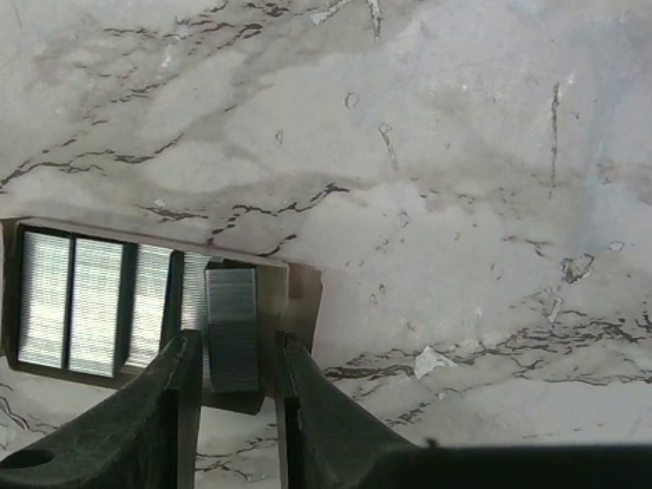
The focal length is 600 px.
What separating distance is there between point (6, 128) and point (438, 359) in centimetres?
12.4

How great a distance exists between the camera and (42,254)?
144 mm

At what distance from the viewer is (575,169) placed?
0.150 metres

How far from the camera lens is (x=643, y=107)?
14.7cm

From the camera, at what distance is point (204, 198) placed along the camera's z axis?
0.148 meters

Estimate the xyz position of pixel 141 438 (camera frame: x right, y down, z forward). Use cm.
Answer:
(-2.5, 2.6, 7.8)

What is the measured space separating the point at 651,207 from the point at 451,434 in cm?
7.5

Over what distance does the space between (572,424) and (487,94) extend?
0.089 metres

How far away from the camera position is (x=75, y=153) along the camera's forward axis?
0.144 metres

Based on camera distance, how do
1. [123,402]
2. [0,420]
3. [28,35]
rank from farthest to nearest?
1. [0,420]
2. [28,35]
3. [123,402]

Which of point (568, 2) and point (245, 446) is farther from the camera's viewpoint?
point (245, 446)

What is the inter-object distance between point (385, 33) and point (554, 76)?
0.131 ft

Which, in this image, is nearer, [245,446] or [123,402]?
[123,402]

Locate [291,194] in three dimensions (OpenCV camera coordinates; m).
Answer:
(-0.009, -0.012, 0.148)

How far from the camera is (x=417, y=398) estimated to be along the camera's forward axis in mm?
162

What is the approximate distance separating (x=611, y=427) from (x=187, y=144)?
0.436 ft

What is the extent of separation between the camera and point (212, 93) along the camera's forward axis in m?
0.142

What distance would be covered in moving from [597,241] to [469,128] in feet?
0.140

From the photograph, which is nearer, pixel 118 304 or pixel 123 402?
pixel 123 402

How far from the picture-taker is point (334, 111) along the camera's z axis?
0.474 ft

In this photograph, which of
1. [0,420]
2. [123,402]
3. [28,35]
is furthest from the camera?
[0,420]

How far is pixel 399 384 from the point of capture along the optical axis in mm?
161

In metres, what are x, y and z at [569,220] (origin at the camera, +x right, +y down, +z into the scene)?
(0.058, -0.006, 0.152)
